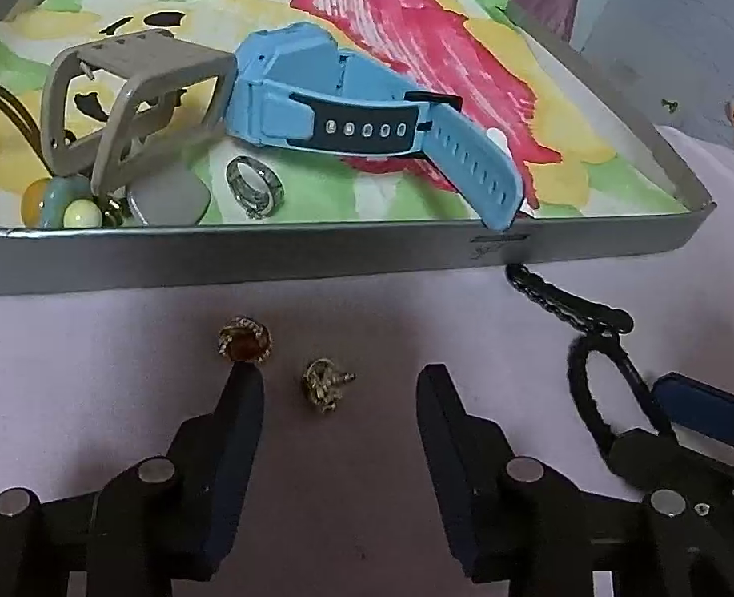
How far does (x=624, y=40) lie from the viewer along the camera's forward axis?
1.113 meters

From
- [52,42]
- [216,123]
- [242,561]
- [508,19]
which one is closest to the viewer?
[242,561]

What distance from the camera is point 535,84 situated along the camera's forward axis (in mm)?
300

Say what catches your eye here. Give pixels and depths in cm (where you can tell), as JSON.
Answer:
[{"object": "red-stone earring", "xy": [245, 340], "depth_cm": 12.8}, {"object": "ring", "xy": [254, 188]}, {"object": "silver tray", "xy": [204, 258], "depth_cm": 12.3}, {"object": "blue watch", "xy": [338, 102], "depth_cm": 14.3}, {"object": "gold earring", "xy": [324, 385], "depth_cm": 12.9}]

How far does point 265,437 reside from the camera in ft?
0.397

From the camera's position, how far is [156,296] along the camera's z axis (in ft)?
0.432

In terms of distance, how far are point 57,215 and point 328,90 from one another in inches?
4.41

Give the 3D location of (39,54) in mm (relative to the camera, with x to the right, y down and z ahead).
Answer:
(-152, -110, 171)

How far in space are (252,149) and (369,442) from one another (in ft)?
0.370

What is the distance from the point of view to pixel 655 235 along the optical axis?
0.669ft

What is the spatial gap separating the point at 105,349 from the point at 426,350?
0.094 metres

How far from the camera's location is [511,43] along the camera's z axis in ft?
1.046

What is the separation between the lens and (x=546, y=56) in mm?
314

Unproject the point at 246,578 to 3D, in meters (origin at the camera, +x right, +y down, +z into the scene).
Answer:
(-0.027, 0.066, 0.099)

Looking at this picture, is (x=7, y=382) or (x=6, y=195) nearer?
(x=7, y=382)

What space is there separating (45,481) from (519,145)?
0.816 feet

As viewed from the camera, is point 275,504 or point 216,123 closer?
point 275,504

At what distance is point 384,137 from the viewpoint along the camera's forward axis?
153mm
